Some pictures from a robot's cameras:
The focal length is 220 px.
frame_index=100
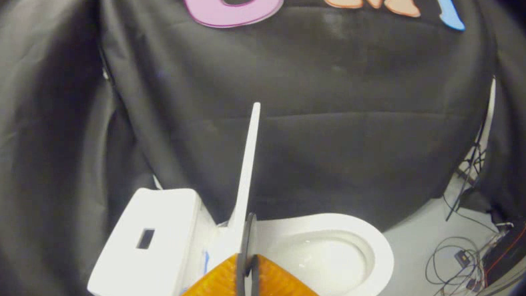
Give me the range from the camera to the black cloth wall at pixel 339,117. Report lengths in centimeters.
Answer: 62.5 centimeters
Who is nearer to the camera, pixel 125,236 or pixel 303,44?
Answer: pixel 125,236
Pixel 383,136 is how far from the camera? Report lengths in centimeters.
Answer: 64.4 centimeters
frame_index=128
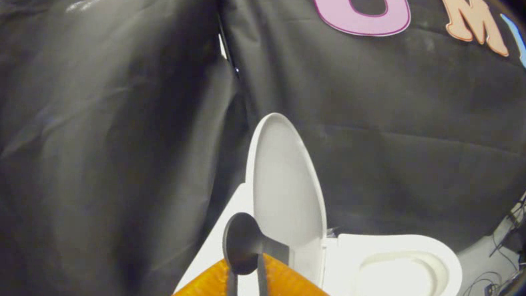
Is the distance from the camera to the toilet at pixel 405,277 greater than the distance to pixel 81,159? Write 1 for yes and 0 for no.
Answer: 1
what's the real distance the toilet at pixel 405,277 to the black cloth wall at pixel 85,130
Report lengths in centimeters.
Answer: 76.5 centimeters
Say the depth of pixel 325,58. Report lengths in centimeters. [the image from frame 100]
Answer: 54.0 centimeters
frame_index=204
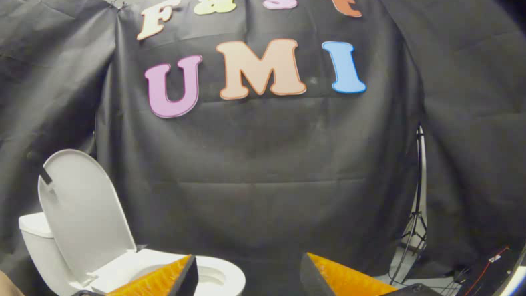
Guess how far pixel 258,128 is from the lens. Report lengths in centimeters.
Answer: 84.4 centimeters
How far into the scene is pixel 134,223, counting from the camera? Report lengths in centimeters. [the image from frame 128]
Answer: 27.3 centimeters
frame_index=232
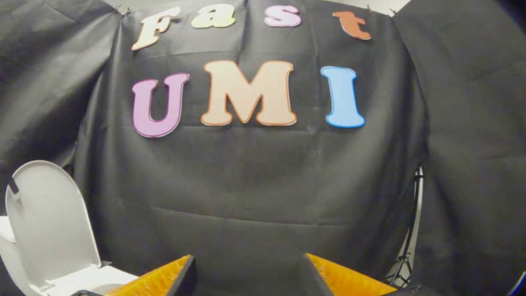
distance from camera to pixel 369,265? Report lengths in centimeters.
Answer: 68.6 centimeters
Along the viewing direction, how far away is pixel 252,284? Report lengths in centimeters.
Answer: 65.9 centimeters
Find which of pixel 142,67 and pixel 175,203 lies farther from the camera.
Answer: pixel 142,67
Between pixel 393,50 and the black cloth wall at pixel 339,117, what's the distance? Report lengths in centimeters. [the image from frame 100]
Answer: 31.8 centimeters
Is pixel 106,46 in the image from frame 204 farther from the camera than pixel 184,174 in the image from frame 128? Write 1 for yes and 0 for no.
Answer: 1
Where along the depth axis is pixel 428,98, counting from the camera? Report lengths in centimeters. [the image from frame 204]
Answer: 79.6 centimeters
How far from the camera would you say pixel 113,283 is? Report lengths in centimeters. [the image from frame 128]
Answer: 20.5 centimeters
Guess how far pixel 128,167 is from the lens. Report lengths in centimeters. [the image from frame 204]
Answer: 84.8 centimeters
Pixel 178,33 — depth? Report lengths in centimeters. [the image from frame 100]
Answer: 51.5 centimeters
